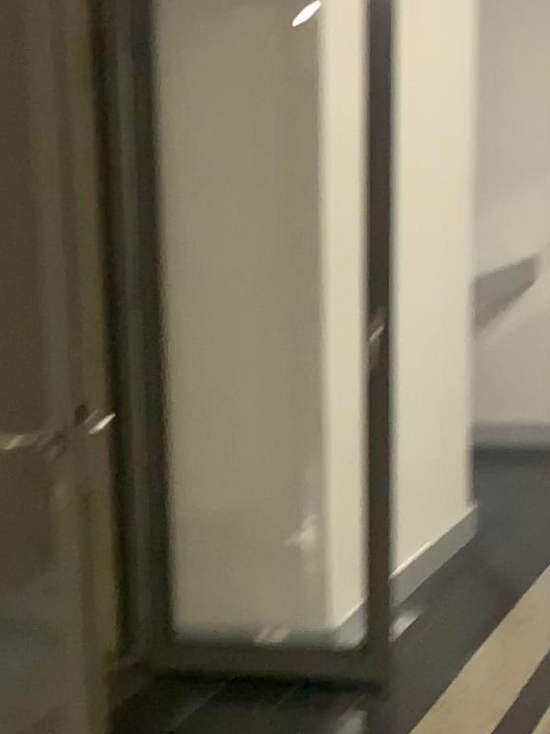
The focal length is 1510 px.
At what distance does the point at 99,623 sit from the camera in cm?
270

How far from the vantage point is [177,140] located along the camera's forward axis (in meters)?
4.32

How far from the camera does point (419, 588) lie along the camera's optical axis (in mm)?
4876

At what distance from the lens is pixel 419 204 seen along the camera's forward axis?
15.1ft

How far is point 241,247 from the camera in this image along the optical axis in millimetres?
4325

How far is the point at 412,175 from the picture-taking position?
4547 mm

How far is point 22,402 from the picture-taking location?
2619mm

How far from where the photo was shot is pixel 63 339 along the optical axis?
2.58 m

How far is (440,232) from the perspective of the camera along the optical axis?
4.80 metres

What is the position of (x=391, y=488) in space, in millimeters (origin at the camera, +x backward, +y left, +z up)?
(-4531, -348, -366)
